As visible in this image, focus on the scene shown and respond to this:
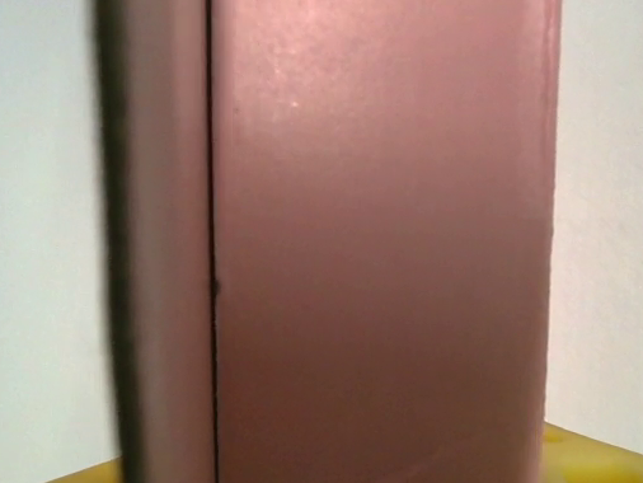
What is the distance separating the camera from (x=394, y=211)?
6.1 cm

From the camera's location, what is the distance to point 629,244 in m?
0.187

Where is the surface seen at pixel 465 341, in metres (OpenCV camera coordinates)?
(0.018, 0.012, 0.061)

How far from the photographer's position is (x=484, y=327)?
61 millimetres

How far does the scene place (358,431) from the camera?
0.201 ft

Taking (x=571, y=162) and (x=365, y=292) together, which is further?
(x=571, y=162)

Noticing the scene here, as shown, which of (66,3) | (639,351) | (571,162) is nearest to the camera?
(639,351)

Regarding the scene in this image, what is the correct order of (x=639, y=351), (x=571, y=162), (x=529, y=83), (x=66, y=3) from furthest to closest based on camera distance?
(x=66, y=3)
(x=571, y=162)
(x=639, y=351)
(x=529, y=83)

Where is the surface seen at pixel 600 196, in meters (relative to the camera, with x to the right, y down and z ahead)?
(0.113, -0.018, 0.194)

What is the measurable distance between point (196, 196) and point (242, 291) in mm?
13

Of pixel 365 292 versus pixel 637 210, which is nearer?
pixel 365 292

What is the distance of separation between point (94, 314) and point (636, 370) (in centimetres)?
31.3

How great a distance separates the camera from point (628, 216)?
0.188m

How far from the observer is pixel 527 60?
0.199 feet

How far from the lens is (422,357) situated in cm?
6.1

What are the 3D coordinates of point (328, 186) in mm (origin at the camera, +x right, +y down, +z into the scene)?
(1, -7, 61)

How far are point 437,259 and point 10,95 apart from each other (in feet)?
1.554

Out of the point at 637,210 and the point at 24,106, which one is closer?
the point at 637,210

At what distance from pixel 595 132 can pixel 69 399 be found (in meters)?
0.349

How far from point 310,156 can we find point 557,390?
176mm

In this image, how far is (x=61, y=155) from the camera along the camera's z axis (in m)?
0.383

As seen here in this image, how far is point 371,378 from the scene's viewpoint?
61 mm
